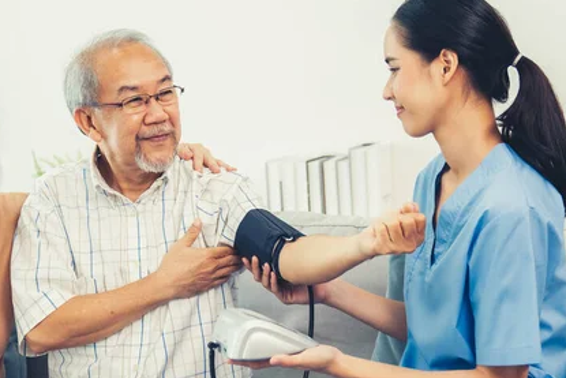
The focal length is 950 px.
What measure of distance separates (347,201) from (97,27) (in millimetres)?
1291

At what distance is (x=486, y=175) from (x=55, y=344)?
85 cm

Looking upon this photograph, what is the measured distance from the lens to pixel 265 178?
3.56 metres

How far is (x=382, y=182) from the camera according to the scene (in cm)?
326

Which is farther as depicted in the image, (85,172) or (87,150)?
(87,150)

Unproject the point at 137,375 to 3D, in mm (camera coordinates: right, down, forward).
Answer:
(-274, 351, 1769)

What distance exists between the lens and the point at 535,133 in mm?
1564

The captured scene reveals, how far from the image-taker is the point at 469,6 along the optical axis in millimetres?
1529

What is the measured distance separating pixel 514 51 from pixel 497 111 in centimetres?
170

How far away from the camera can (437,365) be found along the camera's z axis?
1.57 meters

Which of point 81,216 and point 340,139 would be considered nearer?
point 81,216

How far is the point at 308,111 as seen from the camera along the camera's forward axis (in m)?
3.51

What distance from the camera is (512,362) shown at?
1415mm

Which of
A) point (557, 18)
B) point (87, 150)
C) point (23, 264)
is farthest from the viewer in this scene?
point (87, 150)

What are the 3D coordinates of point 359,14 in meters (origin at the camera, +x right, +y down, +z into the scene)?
(0.27, -0.62, 3.41)

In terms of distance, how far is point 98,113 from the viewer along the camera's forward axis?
6.04 feet

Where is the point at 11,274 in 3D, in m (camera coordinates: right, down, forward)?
(-0.52, 0.17, 1.82)

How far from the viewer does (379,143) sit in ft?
10.9

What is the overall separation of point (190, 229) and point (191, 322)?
0.58 ft

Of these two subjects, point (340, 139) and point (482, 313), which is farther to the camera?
point (340, 139)

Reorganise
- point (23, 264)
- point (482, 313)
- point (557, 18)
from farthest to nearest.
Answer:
point (557, 18) → point (23, 264) → point (482, 313)

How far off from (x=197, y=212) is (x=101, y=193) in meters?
0.20

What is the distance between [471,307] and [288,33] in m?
2.14
